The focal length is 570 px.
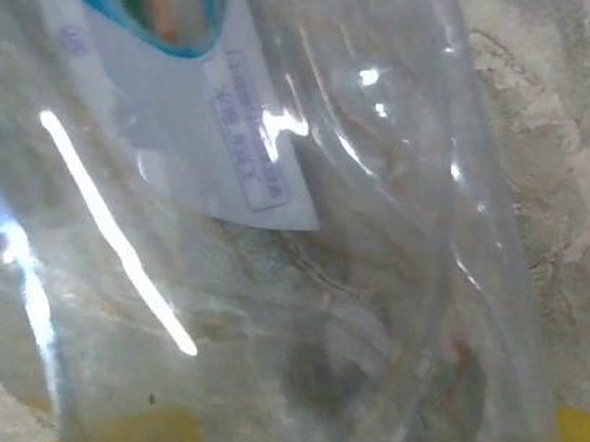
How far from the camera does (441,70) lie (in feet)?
0.280

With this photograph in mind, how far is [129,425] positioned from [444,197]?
0.062m

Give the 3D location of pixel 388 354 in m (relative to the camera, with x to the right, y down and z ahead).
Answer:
(0.016, 0.023, 0.097)

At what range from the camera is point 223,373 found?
9.9 cm

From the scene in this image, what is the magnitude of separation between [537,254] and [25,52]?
0.284 ft

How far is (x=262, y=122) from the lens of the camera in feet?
0.292

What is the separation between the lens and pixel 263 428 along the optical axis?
0.333 ft

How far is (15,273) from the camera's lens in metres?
0.098

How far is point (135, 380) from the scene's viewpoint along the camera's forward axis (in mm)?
100

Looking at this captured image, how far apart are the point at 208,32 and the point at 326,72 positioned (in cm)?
1.8

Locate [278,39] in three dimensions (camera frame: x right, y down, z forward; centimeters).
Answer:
(-0.2, -2.7, 8.6)

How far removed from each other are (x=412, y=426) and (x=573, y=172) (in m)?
0.053

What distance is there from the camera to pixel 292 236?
0.305 ft

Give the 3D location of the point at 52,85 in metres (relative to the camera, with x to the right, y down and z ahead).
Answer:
(-0.037, -0.021, 0.090)

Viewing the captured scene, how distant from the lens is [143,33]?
87mm

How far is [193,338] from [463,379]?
4.7cm

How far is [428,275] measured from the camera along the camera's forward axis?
0.305 ft

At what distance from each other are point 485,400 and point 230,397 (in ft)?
0.148
